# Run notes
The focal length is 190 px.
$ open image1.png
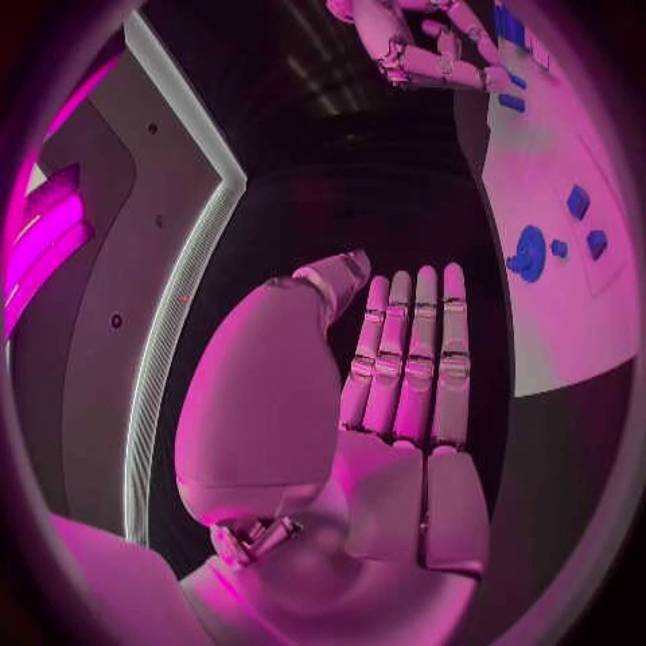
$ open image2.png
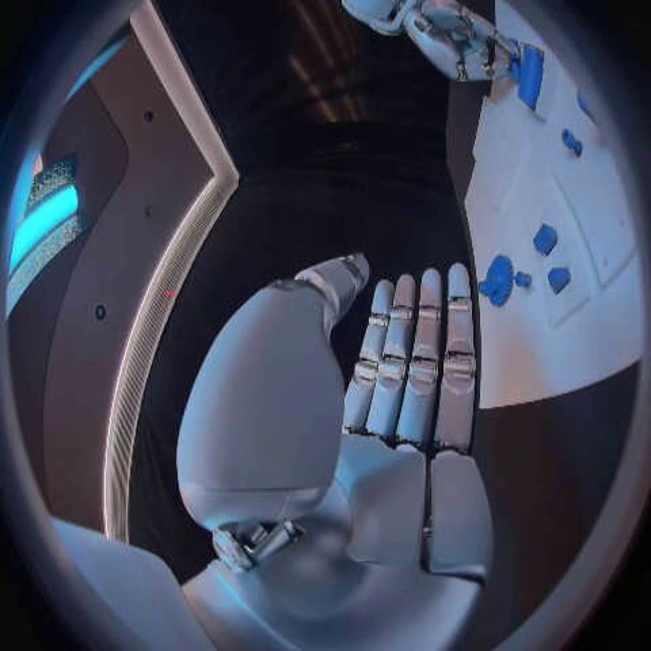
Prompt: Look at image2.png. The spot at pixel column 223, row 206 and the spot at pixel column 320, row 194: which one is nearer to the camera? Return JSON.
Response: {"estimate": "spot at pixel column 320, row 194"}

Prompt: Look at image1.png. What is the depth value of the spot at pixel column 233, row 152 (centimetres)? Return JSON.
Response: {"estimate_cm": 137.5}

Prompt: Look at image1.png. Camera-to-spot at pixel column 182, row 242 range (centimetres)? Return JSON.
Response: {"estimate_cm": 116.2}

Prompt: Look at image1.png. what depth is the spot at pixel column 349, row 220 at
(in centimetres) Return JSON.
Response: {"estimate_cm": 88.4}

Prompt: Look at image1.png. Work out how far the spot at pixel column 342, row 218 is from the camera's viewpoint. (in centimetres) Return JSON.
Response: {"estimate_cm": 90.5}

